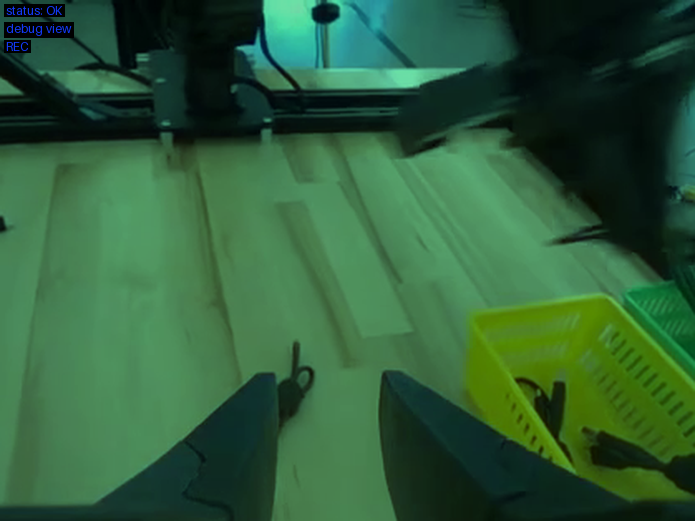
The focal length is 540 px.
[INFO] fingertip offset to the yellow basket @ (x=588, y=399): 199 millimetres right; 136 millimetres down; 225 millimetres forward.
